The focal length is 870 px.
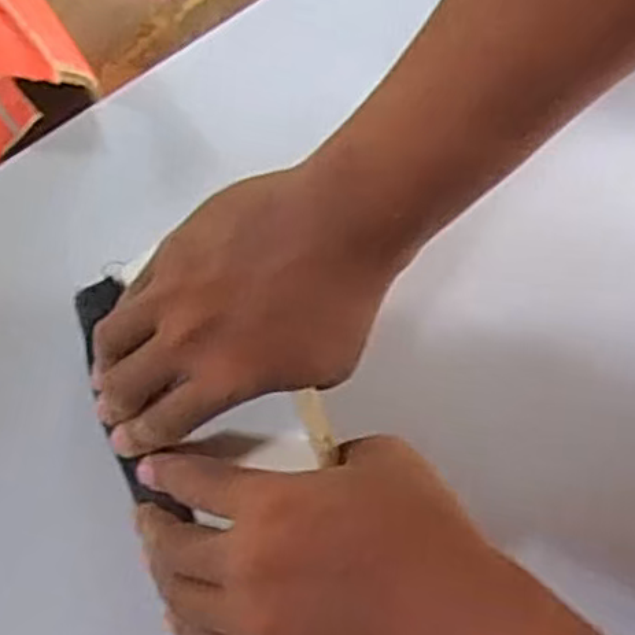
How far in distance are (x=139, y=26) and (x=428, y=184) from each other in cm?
29.9

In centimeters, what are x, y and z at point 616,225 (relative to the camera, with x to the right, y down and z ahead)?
(17.0, -5.3, 49.8)

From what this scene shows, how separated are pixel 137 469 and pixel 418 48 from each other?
23.8 centimetres

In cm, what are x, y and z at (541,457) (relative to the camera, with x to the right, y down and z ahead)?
(11.9, 7.4, 48.0)

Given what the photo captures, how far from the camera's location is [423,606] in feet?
1.09

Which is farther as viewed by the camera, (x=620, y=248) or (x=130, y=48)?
(x=130, y=48)

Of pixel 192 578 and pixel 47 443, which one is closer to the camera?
pixel 192 578

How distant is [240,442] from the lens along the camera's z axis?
0.41 metres

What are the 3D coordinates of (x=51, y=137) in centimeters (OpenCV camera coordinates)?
(-15.7, -10.6, 50.2)

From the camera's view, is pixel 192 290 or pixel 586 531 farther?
pixel 586 531

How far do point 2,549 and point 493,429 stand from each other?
0.27m

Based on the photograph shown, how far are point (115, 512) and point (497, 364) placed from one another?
22.2 centimetres

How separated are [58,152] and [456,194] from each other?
0.26 metres

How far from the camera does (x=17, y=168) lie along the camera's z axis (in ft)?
1.63

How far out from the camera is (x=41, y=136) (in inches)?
19.82

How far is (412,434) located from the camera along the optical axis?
1.544 ft

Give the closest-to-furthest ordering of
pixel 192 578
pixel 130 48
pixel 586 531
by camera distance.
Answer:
pixel 192 578 < pixel 586 531 < pixel 130 48

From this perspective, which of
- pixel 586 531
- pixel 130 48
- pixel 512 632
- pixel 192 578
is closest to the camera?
pixel 512 632

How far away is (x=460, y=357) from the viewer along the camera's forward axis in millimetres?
482

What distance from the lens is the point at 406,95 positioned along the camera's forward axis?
0.34 meters

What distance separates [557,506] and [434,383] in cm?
8.9

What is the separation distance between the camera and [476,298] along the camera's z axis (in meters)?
0.49

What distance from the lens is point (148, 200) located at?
1.672 feet
